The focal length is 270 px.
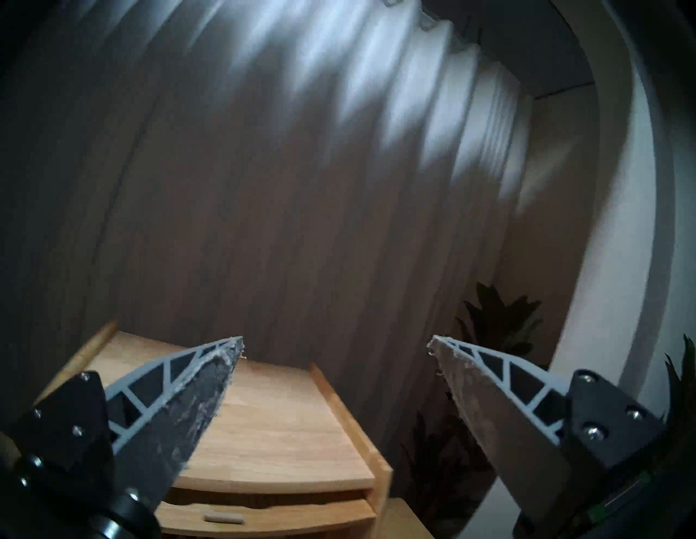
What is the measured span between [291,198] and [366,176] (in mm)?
348

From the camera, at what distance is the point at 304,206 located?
42.27 inches

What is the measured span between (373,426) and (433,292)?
750mm

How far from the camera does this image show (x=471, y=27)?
1.329 m

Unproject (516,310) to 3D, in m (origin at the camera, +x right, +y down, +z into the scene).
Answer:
(0.754, 0.186, 1.083)

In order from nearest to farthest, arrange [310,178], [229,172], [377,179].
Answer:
[229,172], [310,178], [377,179]

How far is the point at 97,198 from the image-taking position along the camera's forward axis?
2.456 ft

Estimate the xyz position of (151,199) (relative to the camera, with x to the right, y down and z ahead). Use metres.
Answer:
(-0.668, -0.239, 0.844)

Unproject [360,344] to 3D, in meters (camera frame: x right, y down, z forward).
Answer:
(0.078, 0.353, 1.214)

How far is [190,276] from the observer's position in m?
0.932

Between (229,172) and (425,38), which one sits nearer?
(229,172)

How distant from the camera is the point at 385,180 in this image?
3.888 ft

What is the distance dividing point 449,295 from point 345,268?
2.008 ft

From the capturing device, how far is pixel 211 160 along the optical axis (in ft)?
2.997

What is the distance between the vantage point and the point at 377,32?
1.120 m

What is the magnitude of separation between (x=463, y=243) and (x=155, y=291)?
4.669 feet

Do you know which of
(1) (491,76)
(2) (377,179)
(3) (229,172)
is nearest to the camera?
(3) (229,172)

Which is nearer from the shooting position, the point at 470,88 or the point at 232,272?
the point at 232,272

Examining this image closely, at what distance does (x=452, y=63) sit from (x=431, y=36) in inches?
7.48

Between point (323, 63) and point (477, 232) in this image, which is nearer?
point (323, 63)

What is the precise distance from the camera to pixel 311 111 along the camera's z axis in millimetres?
1040

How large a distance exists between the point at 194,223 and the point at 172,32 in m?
0.742

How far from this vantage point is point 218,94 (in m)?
0.886
